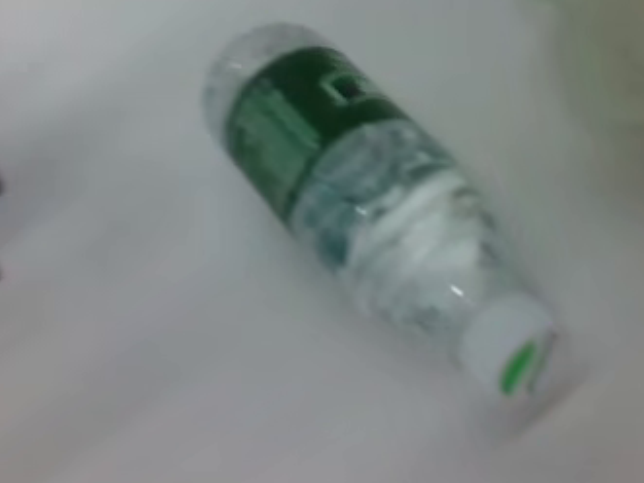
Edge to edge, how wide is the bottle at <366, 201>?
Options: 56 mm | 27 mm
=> 56 mm
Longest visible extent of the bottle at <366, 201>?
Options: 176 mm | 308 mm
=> 176 mm
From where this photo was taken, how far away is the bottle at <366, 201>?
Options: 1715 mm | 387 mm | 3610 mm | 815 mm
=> 387 mm
